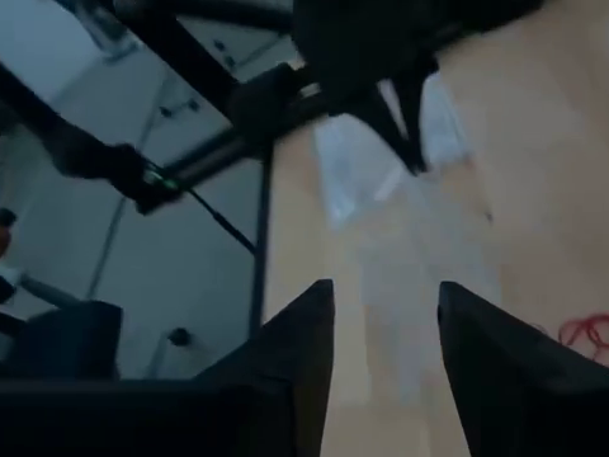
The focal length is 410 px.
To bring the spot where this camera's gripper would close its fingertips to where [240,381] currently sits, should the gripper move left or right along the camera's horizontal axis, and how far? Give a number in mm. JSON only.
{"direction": "left", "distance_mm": 30}

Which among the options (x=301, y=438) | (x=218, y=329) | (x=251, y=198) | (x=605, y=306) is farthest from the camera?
(x=218, y=329)

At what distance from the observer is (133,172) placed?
656 mm

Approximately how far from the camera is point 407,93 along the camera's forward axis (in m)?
0.237

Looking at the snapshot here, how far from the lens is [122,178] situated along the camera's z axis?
0.652m

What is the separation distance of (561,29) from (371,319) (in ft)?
1.064

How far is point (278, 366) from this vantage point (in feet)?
0.207

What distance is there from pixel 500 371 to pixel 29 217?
428.1 centimetres

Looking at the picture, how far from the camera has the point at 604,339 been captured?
23.4 cm

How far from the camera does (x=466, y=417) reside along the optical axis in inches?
3.11

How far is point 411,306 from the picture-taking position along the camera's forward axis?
328 millimetres

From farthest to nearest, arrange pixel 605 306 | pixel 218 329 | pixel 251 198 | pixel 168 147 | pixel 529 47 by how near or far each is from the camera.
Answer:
pixel 168 147 > pixel 218 329 > pixel 251 198 > pixel 529 47 > pixel 605 306

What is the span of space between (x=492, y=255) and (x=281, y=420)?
0.292 metres

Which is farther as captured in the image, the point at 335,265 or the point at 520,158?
the point at 335,265

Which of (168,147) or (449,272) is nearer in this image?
(449,272)

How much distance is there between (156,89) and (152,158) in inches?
33.70

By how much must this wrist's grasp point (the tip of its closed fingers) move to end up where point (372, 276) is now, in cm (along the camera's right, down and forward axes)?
(4.1, 2.4, 25.9)

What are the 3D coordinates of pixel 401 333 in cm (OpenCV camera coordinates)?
(7.8, 8.3, 32.2)

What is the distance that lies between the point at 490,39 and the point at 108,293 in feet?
7.100

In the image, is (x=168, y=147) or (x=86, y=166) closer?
(x=86, y=166)

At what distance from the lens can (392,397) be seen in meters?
0.301

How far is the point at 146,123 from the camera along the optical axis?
3.024m

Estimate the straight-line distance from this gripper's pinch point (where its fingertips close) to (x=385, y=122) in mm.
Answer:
168

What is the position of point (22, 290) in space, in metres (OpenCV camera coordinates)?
(-0.755, 0.166, 1.171)

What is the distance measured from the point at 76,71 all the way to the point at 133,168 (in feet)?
14.224

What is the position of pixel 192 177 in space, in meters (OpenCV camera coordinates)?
(-0.170, -0.079, 0.651)

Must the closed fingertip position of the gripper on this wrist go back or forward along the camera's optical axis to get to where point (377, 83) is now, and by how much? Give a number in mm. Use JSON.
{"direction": "forward", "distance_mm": 128}
